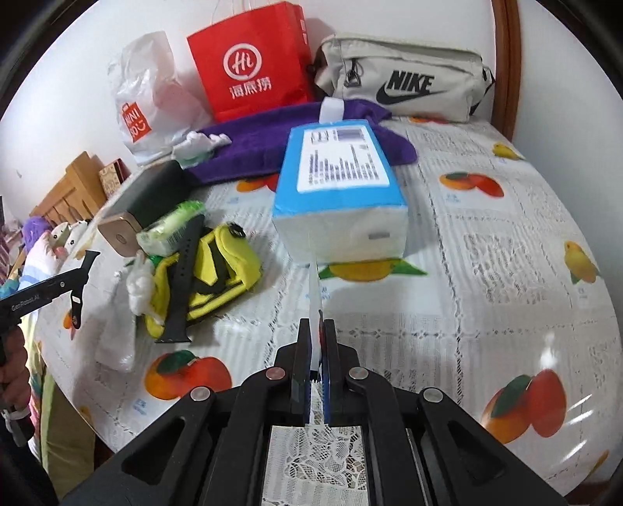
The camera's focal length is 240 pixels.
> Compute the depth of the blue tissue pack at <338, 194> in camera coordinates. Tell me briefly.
Estimated at 14.9 cm.
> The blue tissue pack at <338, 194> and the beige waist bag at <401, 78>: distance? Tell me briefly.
Estimated: 36.6 cm.
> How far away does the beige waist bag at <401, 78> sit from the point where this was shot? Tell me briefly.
Estimated at 31.7 cm.
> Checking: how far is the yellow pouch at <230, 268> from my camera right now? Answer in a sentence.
The depth is 17.2 cm.
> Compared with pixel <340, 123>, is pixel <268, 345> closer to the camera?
Yes.
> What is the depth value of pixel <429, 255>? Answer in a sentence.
It's 17.7 cm away.
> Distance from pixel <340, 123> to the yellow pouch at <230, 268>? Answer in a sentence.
I'd say 18.5 cm.
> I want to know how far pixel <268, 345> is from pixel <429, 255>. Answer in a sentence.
It comes to 13.9 cm.
